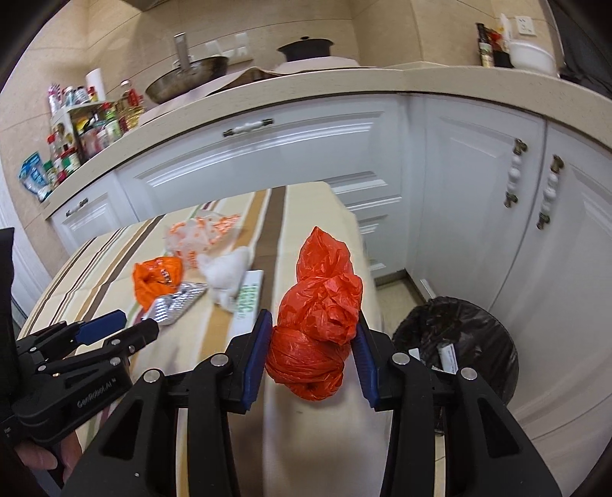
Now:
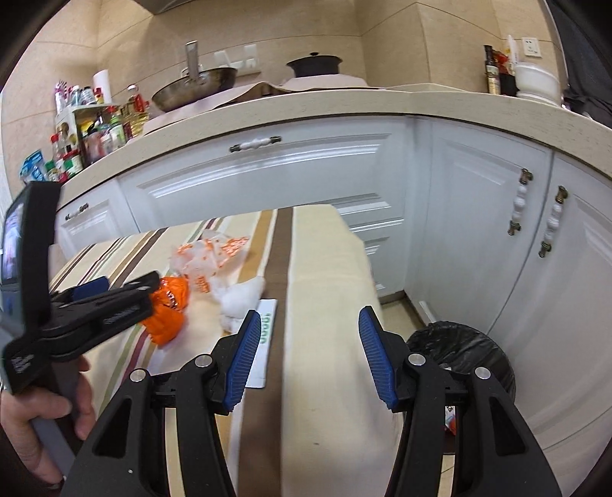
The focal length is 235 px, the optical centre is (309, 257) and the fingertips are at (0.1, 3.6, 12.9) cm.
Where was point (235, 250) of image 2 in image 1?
[227, 228]
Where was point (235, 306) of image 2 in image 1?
[220, 277]
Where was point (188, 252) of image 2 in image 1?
[181, 230]
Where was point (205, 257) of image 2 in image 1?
[197, 234]
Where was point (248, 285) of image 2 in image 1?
[234, 257]
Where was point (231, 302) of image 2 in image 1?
[217, 274]
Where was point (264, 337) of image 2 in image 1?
[252, 306]
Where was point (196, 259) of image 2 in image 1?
[188, 236]
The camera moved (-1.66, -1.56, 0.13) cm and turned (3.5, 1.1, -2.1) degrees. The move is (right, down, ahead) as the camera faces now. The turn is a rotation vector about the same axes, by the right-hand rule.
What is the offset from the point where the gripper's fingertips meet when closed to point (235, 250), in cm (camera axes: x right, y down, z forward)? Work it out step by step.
In image 1: (227, 228)
Lens distortion: too large to triangulate
Estimated depth ≈ 28.5 cm
Right of the camera ≈ -9.3 cm
Down from the camera ≈ -0.8 cm
Offset = (right, down, depth) - fingertips = (-9.3, -0.8, 28.5) - (0.1, 3.6, 12.9) = (-9.4, -4.4, 15.6) cm
Between the fingers? no
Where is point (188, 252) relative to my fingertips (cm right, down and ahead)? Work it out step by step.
In image 1: (181, 230)
Lens distortion: too large to triangulate
Estimated depth ≈ 23.8 cm
Right of the camera ≈ -13.5 cm
Down from the camera ≈ -0.5 cm
Offset = (right, down, depth) - fingertips = (-13.5, -0.5, 23.8) - (0.1, 3.6, 12.9) = (-13.6, -4.1, 10.9) cm
Between the fingers? no
